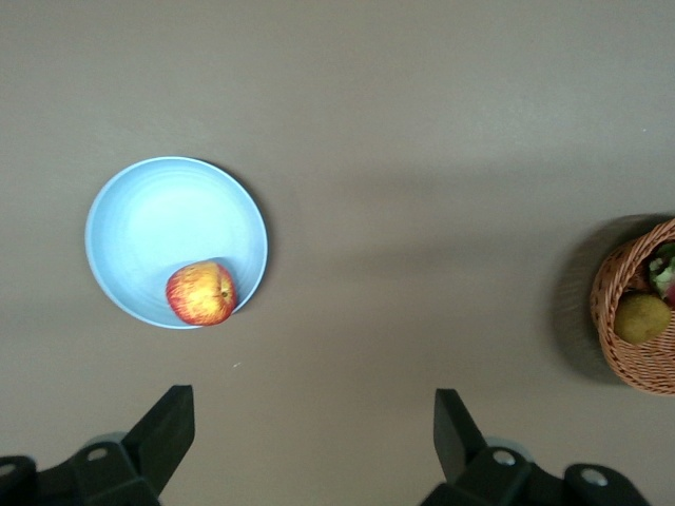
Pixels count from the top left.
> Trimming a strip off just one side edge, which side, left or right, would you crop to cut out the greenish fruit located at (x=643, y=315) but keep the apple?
right
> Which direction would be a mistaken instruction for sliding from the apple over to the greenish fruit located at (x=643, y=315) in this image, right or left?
left
